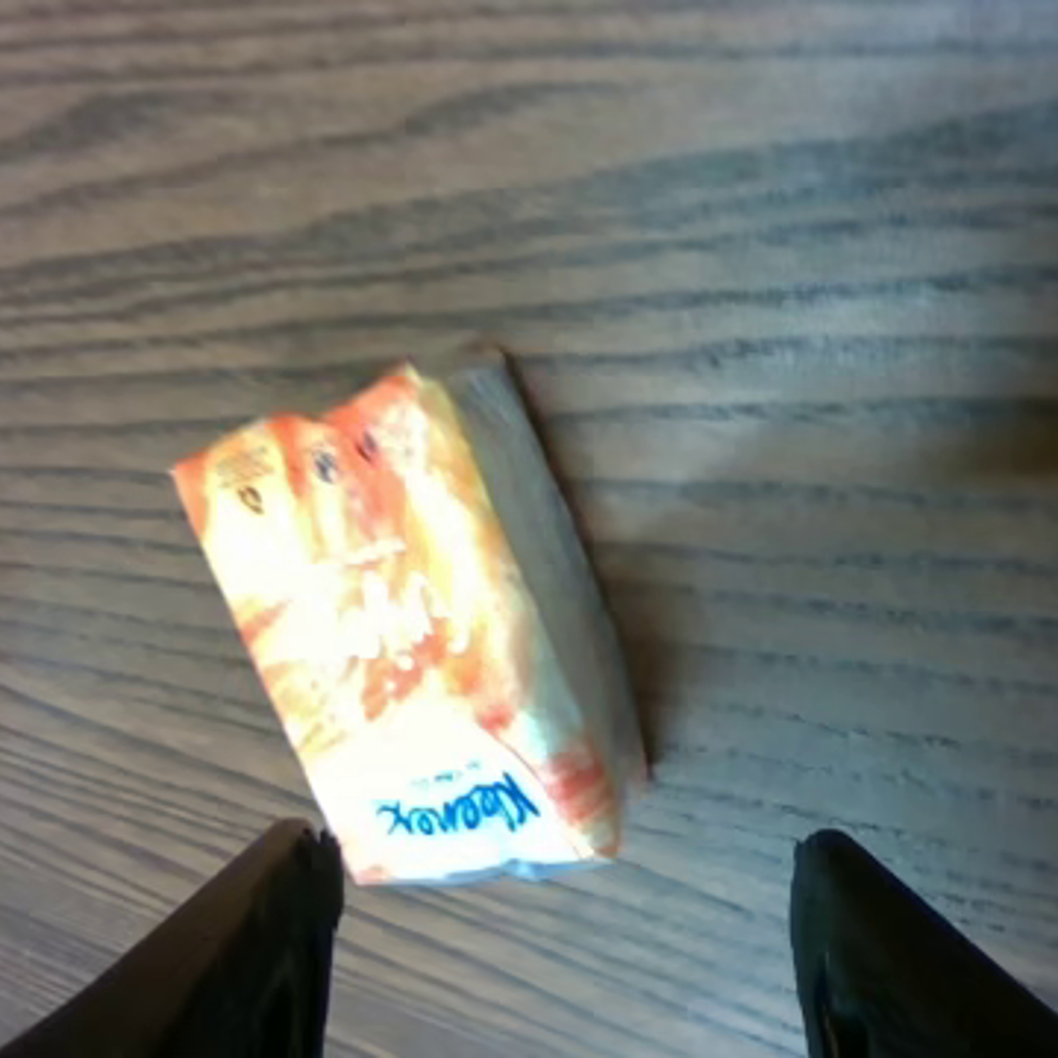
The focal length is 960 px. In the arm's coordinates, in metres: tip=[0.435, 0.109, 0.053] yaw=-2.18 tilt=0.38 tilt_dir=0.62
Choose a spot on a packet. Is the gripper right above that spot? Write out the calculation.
Packet: pixel (380, 524)
Where the gripper would land: (719, 647)
Gap right in the picture ≈ -0.043 m
Gap up in the picture ≈ 0.023 m
Picture right, in the arm's axes = (cos(yaw), sin(yaw)) = (cos(-2.18), sin(-2.18)) = (-0.572, -0.820)
Picture up, in the arm's axes = (-sin(yaw), cos(yaw)) = (0.820, -0.572)
Move = gap right × picture right + gap up × picture up = -0.043 × (-0.572, -0.820) + 0.023 × (0.820, -0.572) = (0.043, 0.022) m
Target = tip + move = (0.435, 0.109) + (0.043, 0.022) = (0.478, 0.131) m
Distance to move = √(0.043² + 0.022²) = 0.048 m
Lined up (within 0.02 m)? 0.048 ≥ 0.02, so no
